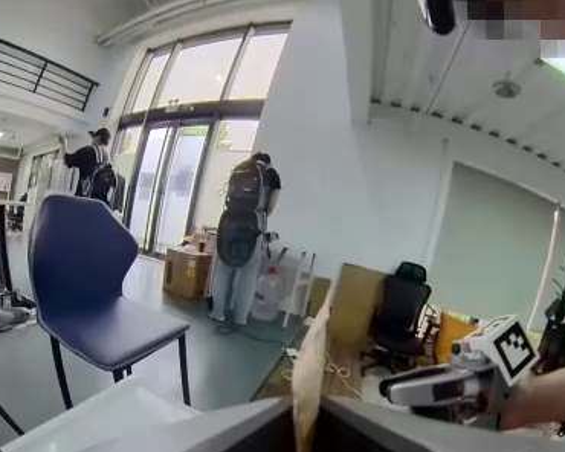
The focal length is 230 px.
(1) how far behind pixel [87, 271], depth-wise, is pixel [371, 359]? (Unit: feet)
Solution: The gap is 4.3 ft.
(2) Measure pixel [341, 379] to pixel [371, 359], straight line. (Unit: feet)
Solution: 2.2 ft or so.
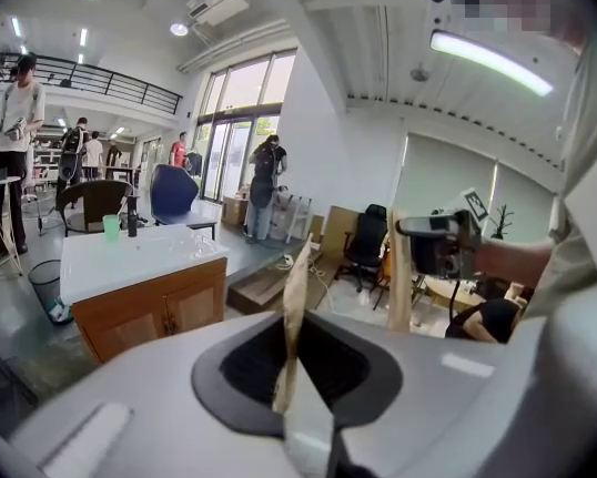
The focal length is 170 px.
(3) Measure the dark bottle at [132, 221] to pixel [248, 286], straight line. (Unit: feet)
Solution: 3.5 ft or so.
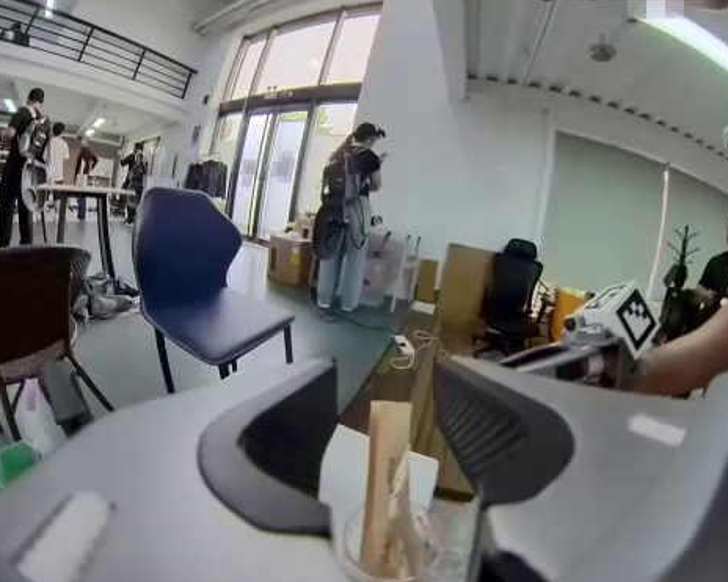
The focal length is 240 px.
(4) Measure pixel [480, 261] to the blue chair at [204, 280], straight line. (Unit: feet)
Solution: 7.9 ft or so.
